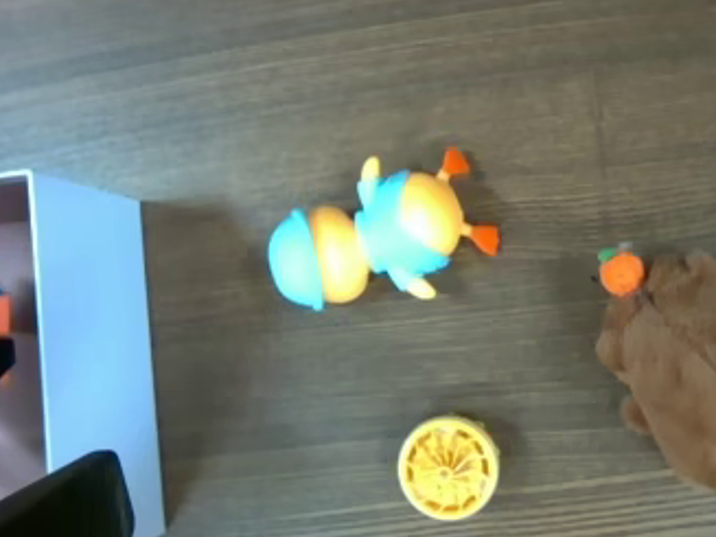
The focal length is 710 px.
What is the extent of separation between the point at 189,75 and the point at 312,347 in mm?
180

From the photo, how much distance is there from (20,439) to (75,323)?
120 mm

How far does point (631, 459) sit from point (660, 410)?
7.2 centimetres

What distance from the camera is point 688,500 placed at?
35.6 cm

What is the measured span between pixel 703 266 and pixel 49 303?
0.31 m

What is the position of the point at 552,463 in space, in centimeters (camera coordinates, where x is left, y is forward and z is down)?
(-10.5, 37.5, 10.5)

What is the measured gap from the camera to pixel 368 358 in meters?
0.41

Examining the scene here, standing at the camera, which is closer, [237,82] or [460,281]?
[460,281]

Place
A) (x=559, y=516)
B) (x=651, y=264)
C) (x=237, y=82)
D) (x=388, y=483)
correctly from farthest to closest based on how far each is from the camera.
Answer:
(x=237, y=82), (x=388, y=483), (x=559, y=516), (x=651, y=264)

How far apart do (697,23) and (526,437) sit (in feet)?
0.82

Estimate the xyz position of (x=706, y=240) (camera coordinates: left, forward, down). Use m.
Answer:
(-0.189, 0.361, -0.015)

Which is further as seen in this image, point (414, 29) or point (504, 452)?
point (414, 29)

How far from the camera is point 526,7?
0.40 meters

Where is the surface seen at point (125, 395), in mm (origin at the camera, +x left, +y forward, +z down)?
(120, 409, 67)

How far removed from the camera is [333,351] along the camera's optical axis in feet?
1.35

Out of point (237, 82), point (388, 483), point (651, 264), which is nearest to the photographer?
point (651, 264)

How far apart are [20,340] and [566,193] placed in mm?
329

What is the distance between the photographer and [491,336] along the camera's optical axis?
1.274 feet

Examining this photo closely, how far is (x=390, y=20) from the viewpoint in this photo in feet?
1.36

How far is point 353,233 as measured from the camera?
14.82 inches

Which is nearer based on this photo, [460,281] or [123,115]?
[460,281]

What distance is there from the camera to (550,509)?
1.228ft

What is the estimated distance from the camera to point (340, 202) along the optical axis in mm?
416
